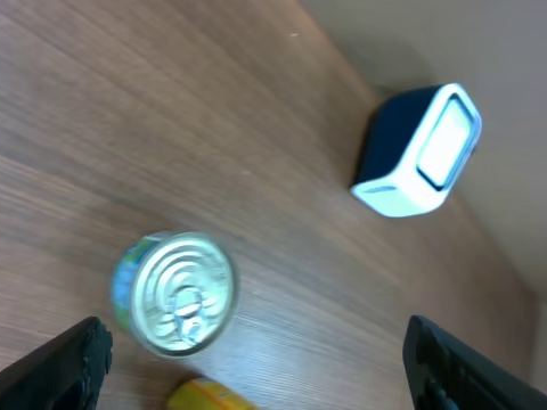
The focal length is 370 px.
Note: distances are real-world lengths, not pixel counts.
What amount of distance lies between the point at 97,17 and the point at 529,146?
47.0cm

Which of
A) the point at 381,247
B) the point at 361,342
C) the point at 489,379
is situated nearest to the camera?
the point at 489,379

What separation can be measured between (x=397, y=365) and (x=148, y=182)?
0.369 metres

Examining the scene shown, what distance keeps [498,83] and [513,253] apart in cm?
45.1

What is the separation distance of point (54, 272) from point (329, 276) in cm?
24.2

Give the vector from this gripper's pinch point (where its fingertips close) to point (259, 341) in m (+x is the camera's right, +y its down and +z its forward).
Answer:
(-0.007, 0.077, 0.205)

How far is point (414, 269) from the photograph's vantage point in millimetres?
475

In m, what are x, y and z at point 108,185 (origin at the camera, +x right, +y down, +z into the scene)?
(-0.101, -0.012, 0.221)

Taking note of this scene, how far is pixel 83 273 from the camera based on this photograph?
21.0cm

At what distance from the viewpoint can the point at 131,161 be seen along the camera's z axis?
0.758 ft

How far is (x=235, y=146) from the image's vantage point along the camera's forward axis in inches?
11.30

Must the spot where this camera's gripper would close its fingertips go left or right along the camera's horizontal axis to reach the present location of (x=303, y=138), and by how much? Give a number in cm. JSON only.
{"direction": "right", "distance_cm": 3.2}

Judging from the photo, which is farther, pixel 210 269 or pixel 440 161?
pixel 440 161

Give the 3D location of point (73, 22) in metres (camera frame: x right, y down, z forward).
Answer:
(-0.117, -0.107, 0.209)

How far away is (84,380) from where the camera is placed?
0.082 m

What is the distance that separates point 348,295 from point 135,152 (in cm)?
25.4

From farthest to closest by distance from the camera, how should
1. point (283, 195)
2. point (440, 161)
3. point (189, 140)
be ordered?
point (440, 161) > point (283, 195) > point (189, 140)

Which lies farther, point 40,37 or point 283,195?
point 283,195

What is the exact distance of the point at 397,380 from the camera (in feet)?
1.452

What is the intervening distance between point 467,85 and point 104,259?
38.4cm

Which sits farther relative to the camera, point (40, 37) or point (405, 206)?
point (405, 206)

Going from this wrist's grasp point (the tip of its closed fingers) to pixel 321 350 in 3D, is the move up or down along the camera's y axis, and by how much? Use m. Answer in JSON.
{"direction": "down", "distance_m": 0.104}

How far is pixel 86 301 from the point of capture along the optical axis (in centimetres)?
21.1

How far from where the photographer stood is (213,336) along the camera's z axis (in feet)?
0.764

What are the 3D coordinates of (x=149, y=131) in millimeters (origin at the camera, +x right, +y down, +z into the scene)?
(-82, -48, 240)

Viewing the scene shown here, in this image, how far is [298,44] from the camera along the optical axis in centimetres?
33.6

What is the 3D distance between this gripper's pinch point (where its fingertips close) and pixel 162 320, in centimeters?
13.3
